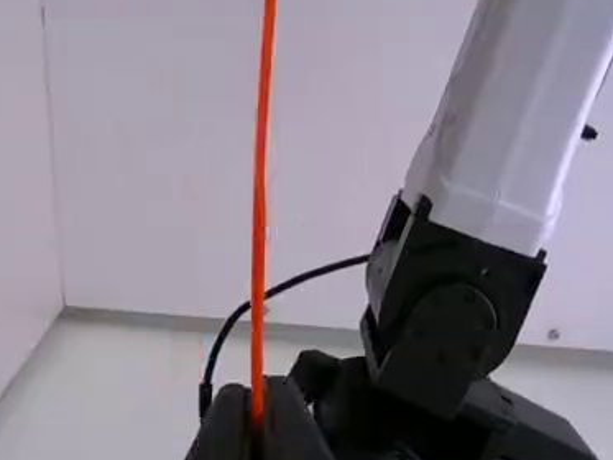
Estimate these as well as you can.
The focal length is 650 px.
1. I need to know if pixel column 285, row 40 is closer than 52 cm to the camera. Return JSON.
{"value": false}
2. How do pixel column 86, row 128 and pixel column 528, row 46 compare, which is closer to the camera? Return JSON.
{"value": "pixel column 528, row 46"}
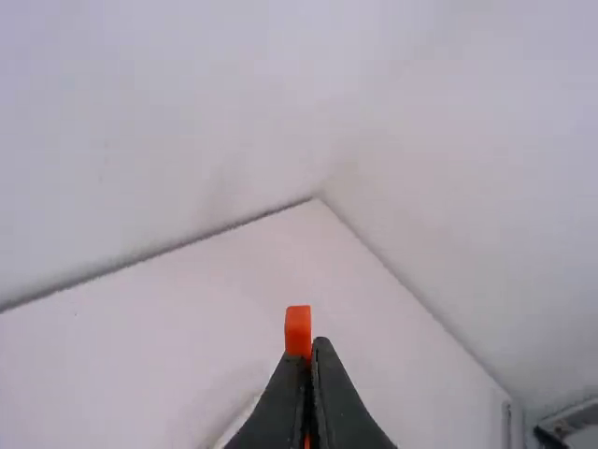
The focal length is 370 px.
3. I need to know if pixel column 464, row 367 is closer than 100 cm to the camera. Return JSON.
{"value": true}
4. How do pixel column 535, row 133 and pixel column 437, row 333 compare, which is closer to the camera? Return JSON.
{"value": "pixel column 535, row 133"}
